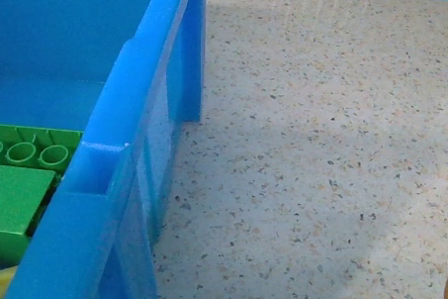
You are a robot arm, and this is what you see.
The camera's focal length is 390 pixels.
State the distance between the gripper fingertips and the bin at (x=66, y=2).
Close to 19.9 cm.
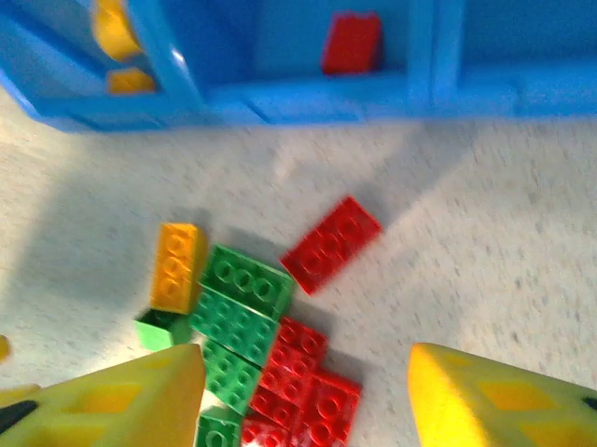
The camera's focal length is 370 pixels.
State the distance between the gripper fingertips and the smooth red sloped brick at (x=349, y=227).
Close to 14.7 cm.
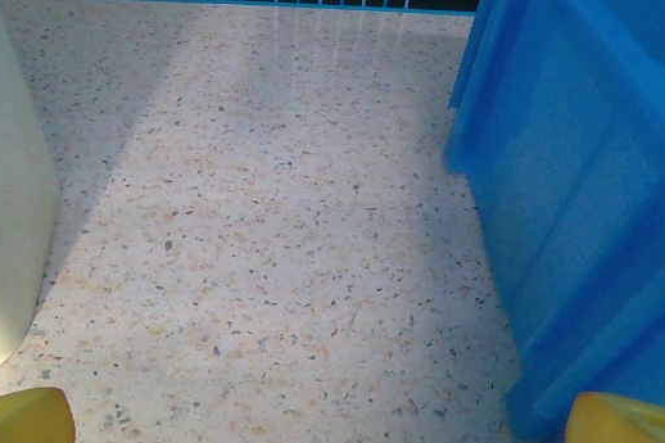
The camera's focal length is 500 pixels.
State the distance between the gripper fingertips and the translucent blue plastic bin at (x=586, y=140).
Close to 11.1 cm.
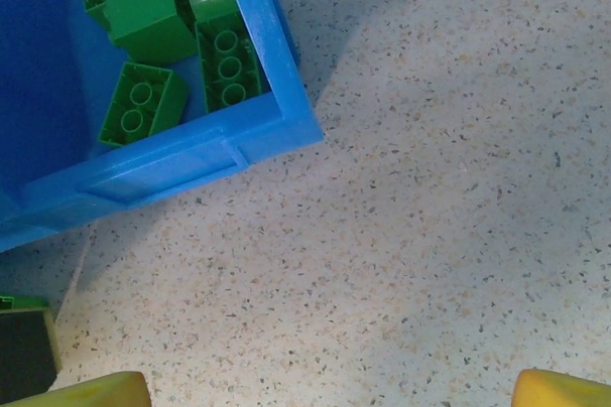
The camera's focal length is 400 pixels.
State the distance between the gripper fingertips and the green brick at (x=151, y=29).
Close to 21.3 cm.
